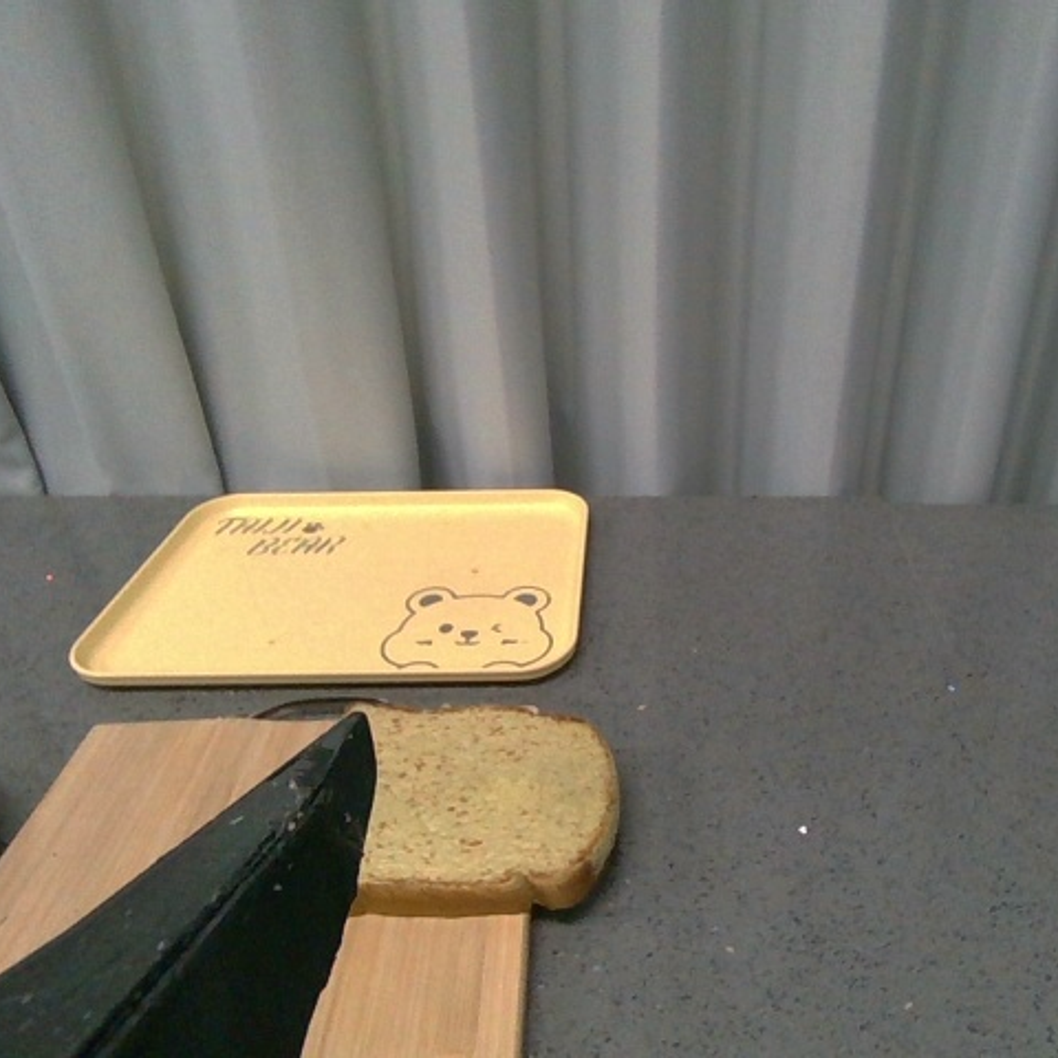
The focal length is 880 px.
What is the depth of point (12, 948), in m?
0.359
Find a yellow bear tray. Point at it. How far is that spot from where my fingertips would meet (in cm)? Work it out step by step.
Where the fingertips would meet: at (713, 737), depth ~ 10.0 cm
Yellow bear tray: at (287, 585), depth ~ 62.2 cm
Ahead = object depth - fingertip depth = 62.2 - 10.0 = 52.2 cm
Right of the fingertips ~ -26.2 cm
Down from the fingertips ~ 1.0 cm
Straight-line distance = sqrt(ahead**2 + right**2 + down**2) = sqrt(52.2**2 + (-26.2)**2 + 1.0**2) = 58.4 cm
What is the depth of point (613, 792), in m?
0.408
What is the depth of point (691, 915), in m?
0.385
